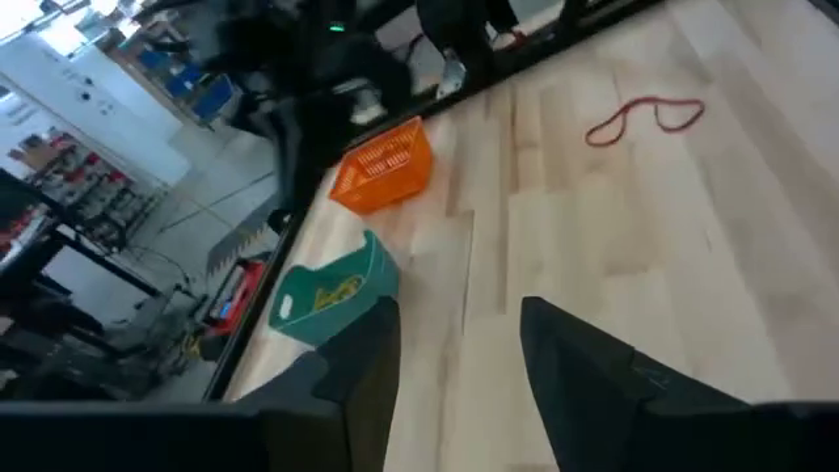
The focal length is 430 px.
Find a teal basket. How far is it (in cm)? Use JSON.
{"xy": [312, 290], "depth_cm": 55.3}
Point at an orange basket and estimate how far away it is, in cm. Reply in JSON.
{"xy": [386, 152], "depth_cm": 67.8}
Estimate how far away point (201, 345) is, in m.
1.727
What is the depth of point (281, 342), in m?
0.561
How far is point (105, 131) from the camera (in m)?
4.843
